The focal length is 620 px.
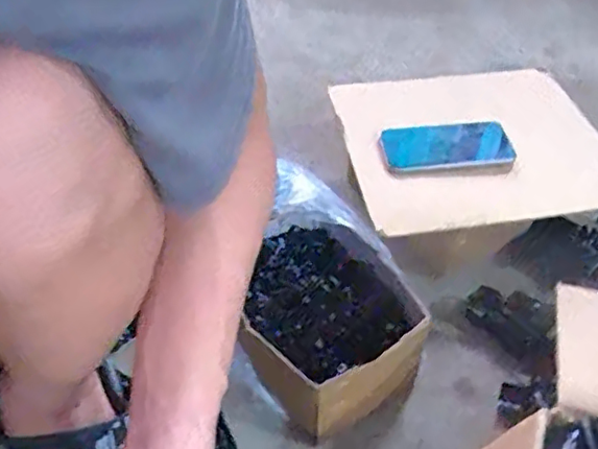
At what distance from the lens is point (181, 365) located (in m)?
0.371

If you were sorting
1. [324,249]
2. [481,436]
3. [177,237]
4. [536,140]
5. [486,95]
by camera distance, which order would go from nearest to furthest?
[177,237] < [481,436] < [324,249] < [536,140] < [486,95]

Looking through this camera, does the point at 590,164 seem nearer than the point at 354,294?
No

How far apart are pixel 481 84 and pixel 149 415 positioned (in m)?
0.643

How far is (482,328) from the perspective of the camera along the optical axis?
26.15 inches

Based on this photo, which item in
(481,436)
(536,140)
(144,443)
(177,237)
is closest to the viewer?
(144,443)

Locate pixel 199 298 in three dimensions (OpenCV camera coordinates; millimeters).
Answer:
(-63, 47, 390)

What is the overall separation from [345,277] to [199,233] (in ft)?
0.862

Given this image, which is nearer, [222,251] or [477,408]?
[222,251]

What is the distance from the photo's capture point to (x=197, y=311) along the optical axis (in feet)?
1.268

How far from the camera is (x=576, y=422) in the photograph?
0.448 meters

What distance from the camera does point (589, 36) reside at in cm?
107.1

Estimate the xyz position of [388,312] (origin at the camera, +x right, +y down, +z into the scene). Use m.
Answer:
(0.088, 0.086, 0.601)

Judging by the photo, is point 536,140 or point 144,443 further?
point 536,140

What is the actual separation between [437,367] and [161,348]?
341 mm

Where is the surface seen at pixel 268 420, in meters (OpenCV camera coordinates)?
(-0.029, 0.185, 0.582)

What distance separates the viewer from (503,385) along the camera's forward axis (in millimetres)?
608

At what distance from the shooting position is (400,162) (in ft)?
2.335

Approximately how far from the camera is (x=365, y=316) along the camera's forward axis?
0.610m

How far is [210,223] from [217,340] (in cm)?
7.6

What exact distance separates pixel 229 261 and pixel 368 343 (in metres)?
0.237

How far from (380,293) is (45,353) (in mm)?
344

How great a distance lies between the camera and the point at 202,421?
0.364 meters
